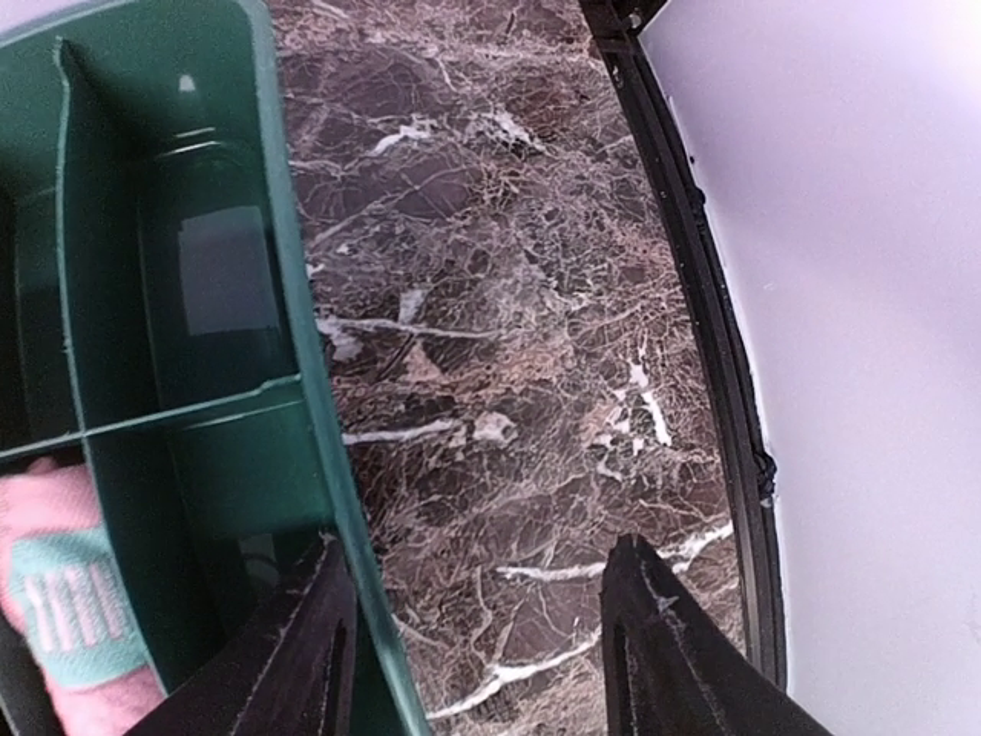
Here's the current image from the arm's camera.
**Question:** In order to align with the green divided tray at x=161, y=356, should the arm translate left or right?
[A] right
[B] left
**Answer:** B

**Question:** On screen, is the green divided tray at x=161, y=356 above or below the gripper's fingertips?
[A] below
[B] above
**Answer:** B

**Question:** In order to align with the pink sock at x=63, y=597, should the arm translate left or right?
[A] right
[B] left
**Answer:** B

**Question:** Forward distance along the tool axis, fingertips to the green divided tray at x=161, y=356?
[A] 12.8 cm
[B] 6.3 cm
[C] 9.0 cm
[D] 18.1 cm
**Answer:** C

